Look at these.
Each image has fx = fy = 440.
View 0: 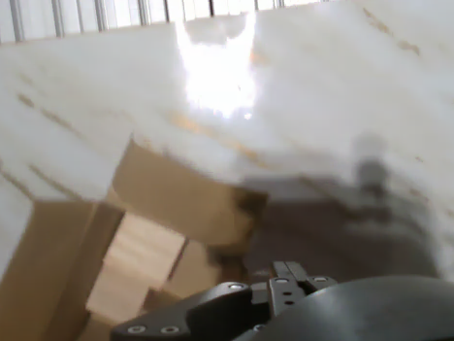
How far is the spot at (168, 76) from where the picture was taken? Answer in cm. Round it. around 46 cm
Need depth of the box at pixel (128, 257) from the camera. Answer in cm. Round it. around 40 cm
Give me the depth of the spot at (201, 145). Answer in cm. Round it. around 46 cm
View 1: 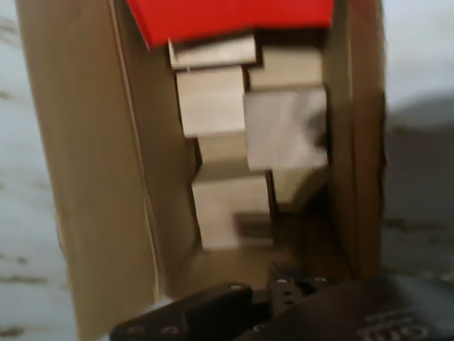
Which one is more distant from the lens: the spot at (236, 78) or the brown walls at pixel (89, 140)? the spot at (236, 78)
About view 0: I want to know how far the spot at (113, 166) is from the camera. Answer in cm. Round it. around 46 cm
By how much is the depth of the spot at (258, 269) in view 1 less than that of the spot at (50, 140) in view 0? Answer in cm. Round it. 14 cm
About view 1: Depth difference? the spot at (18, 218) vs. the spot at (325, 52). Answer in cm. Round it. around 11 cm
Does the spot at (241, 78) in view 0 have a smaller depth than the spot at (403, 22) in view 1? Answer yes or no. no
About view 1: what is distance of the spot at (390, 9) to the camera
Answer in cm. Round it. around 35 cm
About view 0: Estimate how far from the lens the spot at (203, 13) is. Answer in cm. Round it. around 45 cm
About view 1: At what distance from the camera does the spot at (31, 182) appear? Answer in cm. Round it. around 43 cm
